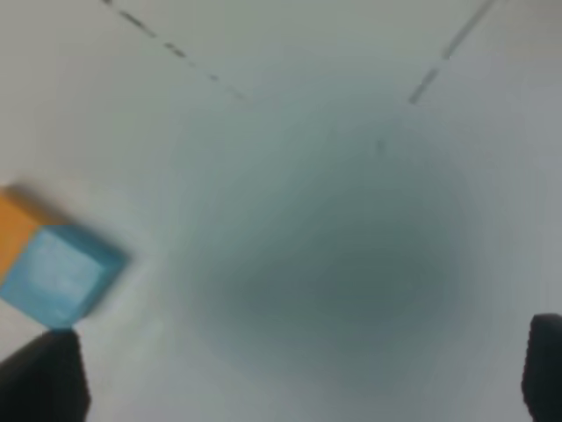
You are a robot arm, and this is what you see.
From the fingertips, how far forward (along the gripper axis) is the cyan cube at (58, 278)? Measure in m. 0.146m along the approach axis.
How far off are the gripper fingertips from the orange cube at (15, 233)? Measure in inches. It measures 8.2in.
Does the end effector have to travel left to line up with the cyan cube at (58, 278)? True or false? True.
